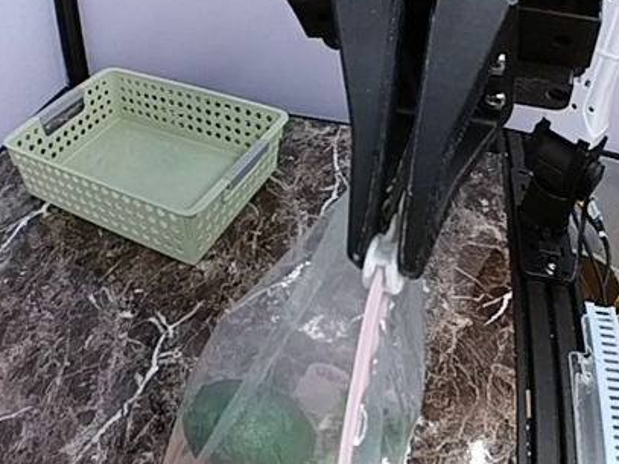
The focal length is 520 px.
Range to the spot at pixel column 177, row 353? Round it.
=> 46 centimetres
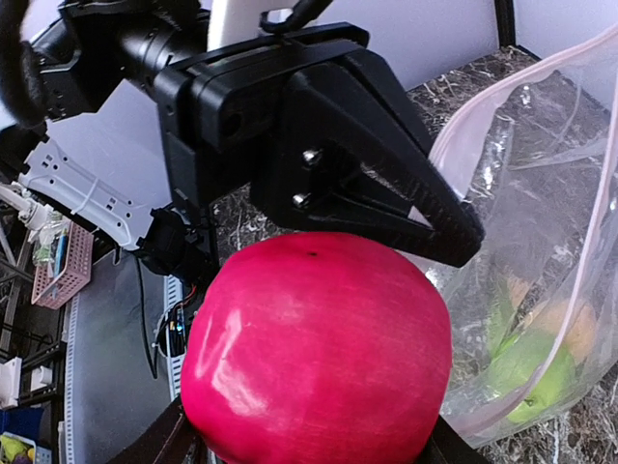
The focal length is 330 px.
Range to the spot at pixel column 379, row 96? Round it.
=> 10 centimetres
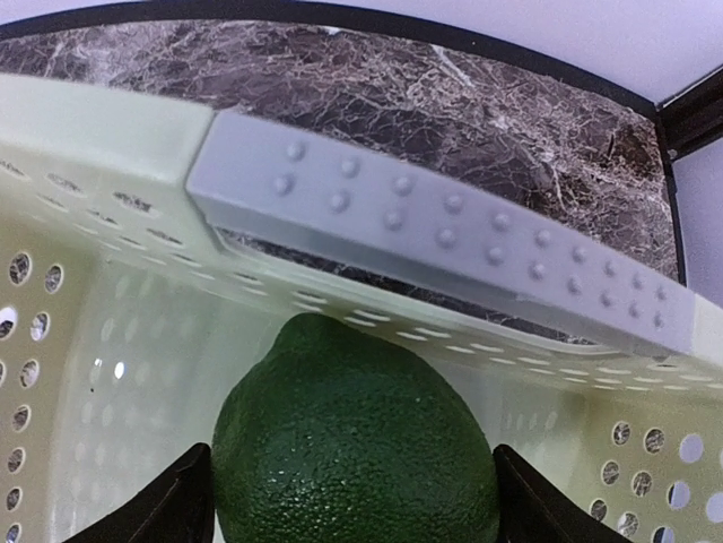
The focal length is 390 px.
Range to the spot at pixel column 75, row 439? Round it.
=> 10 centimetres
